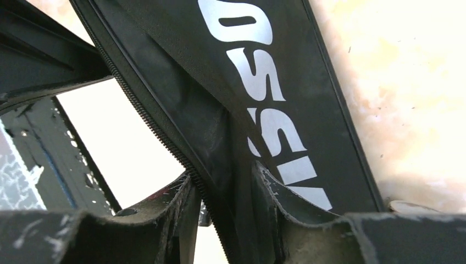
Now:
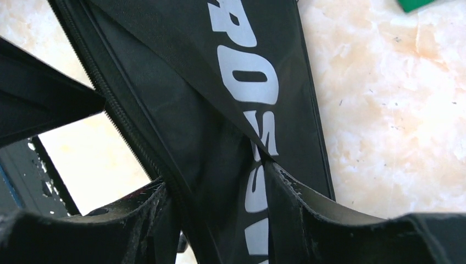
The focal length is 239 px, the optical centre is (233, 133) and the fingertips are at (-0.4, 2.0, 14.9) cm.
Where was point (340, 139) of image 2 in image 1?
[356, 89]
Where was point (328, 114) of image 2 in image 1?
[338, 64]
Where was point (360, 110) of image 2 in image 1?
[372, 53]
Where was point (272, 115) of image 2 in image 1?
[268, 56]
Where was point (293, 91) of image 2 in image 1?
[293, 42]
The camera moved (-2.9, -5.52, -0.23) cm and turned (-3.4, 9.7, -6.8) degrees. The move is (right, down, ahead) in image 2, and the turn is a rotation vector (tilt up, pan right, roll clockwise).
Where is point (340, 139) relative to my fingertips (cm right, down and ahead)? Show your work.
Match in image 1: (356, 89)
Lens distortion: small
With the camera's turn undone = (356, 89) rotated by (3.4, -9.7, 6.8) degrees = (314, 90)
Parallax in y = 90 - 139 = -49 px
Pixels from centre = 90 - 133 = -43 px
Depth = (focal length · move down - pixels from centre · move ahead) / parallax = (239 · (-5.52) - (-43) · (-0.23)) / (-49) = (-1319.28 - 9.89) / (-49) = -1329.17 / (-49) = 27.1 cm
Right of the camera ≈ 12.3 cm
Down from the camera ≈ 0.7 cm
From the fingertips = (right, down, depth) - fingertips = (12.3, 0.7, 27.1) - (-0.4, 2.0, 14.9) = (12.7, -1.3, 12.2) cm
Between the fingers? no
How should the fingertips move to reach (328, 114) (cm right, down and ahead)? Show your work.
Match in image 1: (338, 64)
Lens distortion: small
With the camera's turn undone = (338, 64) rotated by (3.4, -9.7, 6.8) degrees = (302, 63)
Parallax in y = 63 - 114 = -51 px
Pixels from centre = 63 - 133 = -70 px
Depth = (focal length · move down - pixels from centre · move ahead) / parallax = (239 · (-5.52) - (-70) · (-0.23)) / (-51) = (-1319.28 - 16.1) / (-51) = -1335.38 / (-51) = 26.2 cm
Right of the camera = (x - centre x) · depth / focal length = (328 - 233) · 26.2 / 239 = 10.4 cm
Down from the camera = (y - centre y) · depth / focal length = (114 - 133) · 26.2 / 239 = -2.1 cm
From the fingertips = (right, down, depth) - fingertips = (10.4, -2.1, 26.2) - (-0.4, 2.0, 14.9) = (10.8, -4.1, 11.3) cm
Between the fingers? no
